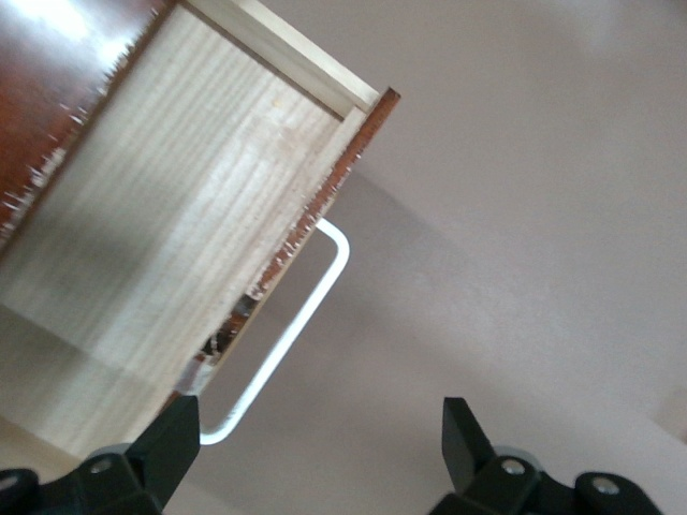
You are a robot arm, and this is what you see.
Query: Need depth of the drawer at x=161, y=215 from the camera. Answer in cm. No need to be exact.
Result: 28 cm
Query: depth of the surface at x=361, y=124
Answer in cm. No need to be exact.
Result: 23 cm
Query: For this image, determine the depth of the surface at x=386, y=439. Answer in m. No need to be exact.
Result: 0.43 m
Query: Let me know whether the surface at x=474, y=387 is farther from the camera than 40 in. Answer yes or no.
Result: no
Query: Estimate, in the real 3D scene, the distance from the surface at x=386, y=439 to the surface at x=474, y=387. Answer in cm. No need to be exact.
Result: 11 cm
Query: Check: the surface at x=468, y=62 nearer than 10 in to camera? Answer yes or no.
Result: no
